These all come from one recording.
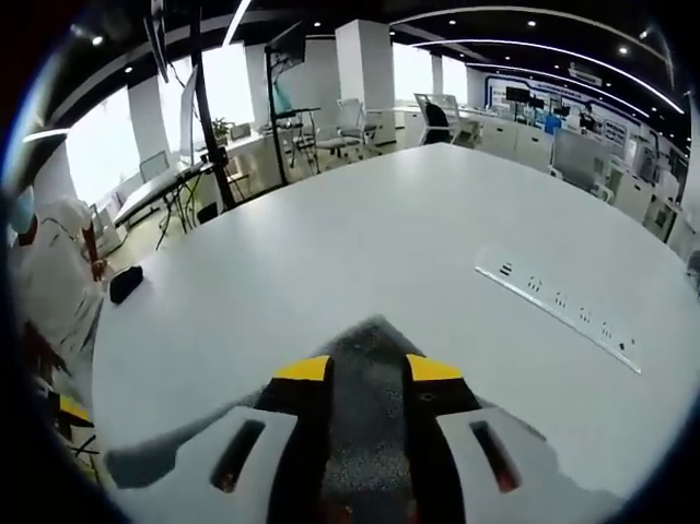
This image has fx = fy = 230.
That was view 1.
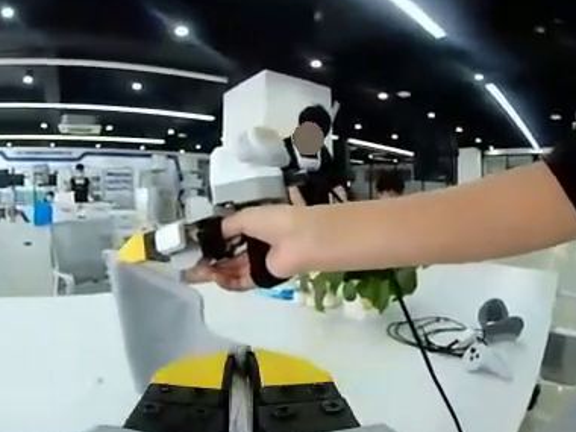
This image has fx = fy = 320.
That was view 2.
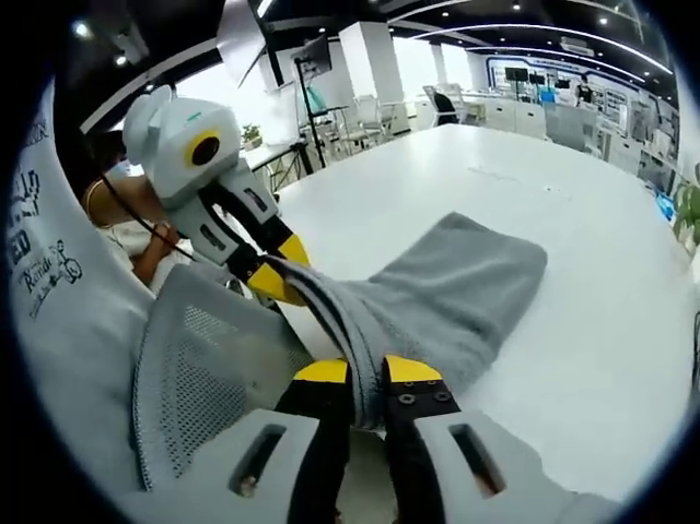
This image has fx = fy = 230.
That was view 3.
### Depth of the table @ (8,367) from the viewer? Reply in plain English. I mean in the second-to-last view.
The estimated depth of the table @ (8,367) from the camera is 42.0 cm.

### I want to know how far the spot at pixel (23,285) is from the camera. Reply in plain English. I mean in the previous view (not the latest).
Looking through the camera, the spot at pixel (23,285) is about 188.7 cm away.

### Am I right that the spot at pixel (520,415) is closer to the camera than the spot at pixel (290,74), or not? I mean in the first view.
yes

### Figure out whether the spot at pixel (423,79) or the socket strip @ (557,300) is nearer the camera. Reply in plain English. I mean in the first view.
From the camera's viewpoint, the closer of the socket strip @ (557,300) and the spot at pixel (423,79) is the socket strip @ (557,300).

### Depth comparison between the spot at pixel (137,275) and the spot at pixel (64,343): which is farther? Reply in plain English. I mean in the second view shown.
From the camera's viewpoint, the farther of the spot at pixel (137,275) and the spot at pixel (64,343) is the spot at pixel (64,343).

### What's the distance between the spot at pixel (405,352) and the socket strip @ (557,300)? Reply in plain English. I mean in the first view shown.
The direct distance between the spot at pixel (405,352) and the socket strip @ (557,300) works out to 19.5 cm.

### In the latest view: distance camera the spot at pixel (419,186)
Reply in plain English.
Seen from the camera, the spot at pixel (419,186) lies at a depth of 52.2 cm.

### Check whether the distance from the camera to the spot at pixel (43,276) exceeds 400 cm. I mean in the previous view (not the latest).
no

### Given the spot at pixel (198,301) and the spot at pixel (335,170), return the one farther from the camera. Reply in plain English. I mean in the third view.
Between the spot at pixel (335,170) and the spot at pixel (198,301), the one that lies farther from the camera is the spot at pixel (335,170).

